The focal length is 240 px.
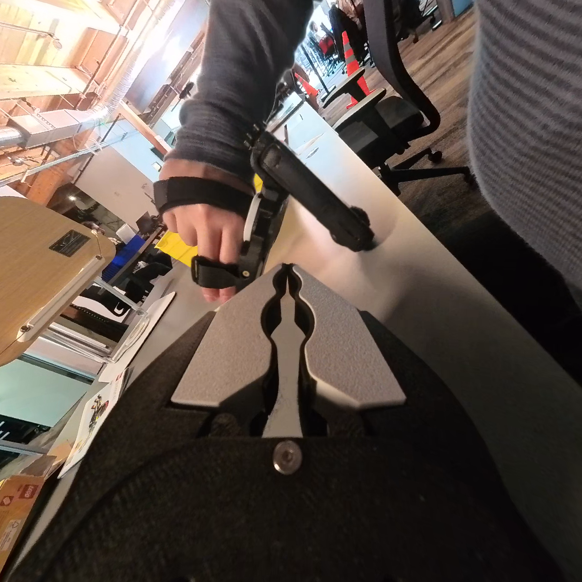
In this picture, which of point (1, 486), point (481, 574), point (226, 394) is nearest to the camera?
point (481, 574)

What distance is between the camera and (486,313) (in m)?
0.129

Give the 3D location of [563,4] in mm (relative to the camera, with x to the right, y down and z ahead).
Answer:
(80, -84, 71)

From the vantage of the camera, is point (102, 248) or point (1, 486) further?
point (102, 248)

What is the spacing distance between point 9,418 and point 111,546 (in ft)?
17.749

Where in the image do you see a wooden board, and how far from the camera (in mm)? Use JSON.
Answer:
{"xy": [41, 267], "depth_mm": 488}

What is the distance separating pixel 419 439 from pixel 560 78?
119 mm

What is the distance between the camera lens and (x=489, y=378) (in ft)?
0.369

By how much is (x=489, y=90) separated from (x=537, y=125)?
0.032m

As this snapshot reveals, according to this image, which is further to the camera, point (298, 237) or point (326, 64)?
point (326, 64)

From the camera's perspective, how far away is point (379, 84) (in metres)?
3.308

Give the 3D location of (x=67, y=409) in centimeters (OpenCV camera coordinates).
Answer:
(-326.7, 172.8, 357.3)

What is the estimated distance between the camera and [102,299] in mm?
2840

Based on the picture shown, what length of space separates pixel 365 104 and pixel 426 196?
66.8 centimetres

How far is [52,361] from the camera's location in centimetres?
327.9

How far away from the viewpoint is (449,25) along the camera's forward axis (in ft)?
9.339

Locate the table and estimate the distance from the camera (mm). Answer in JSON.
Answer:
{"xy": [441, 330], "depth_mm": 139}

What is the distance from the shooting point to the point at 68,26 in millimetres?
3800

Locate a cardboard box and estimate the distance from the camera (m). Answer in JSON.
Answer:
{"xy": [18, 503], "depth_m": 0.324}

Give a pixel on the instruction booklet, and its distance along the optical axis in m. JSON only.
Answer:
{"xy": [94, 412], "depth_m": 0.415}

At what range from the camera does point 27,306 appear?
1.461 ft
